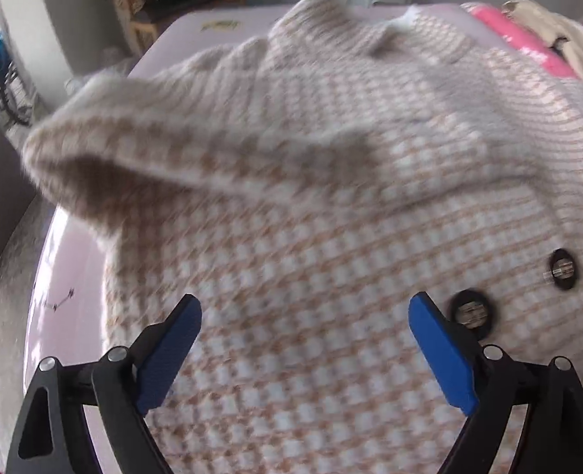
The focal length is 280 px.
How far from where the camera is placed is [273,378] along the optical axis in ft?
0.357

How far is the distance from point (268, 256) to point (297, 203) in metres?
0.030

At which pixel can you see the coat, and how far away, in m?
(304, 364), 0.111 m

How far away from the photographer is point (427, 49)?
0.244 meters

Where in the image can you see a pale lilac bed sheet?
(71, 274)

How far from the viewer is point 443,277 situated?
0.122 m

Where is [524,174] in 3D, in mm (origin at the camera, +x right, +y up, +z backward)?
(168, 43, -147)

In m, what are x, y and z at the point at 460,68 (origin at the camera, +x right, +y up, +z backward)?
(0.186, 0.186, -0.229)

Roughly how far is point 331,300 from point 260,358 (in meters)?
0.041

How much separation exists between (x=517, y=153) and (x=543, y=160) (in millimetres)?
72

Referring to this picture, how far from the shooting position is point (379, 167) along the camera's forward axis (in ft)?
0.459

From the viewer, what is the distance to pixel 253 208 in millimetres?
148

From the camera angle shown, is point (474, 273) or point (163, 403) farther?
point (474, 273)

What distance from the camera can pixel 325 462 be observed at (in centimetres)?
9.0

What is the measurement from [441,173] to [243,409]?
0.506 ft

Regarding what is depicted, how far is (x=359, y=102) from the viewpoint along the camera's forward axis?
189 millimetres

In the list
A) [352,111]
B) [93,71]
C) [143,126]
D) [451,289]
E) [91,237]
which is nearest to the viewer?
[143,126]

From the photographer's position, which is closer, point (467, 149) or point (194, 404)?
point (194, 404)

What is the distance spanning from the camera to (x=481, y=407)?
0.047 metres
